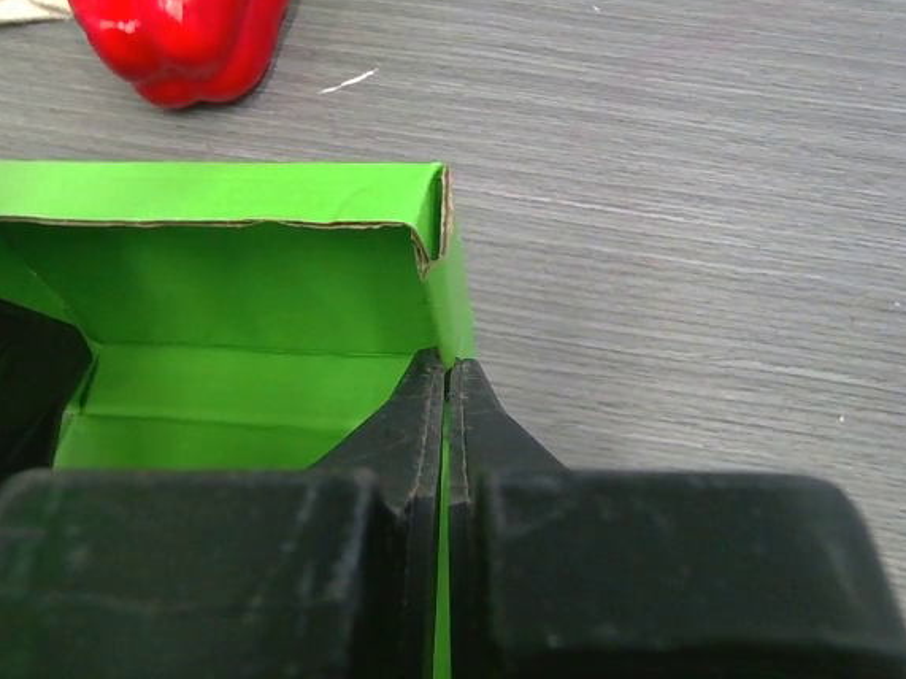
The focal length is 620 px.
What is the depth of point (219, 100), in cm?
23.4
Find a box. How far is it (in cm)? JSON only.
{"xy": [253, 305], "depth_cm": 17.4}
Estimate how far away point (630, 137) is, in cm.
23.8
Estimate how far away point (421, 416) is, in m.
0.103
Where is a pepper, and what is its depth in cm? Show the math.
Location: (178, 0)
Opposite edges: (73, 13), (283, 13)
Size in the image = 283 - 73 = 210 px
Physical size: about 7.4 cm
Depth = focal length * physical size / size in the image = 620 * 7.4 / 210 = 21.8 cm
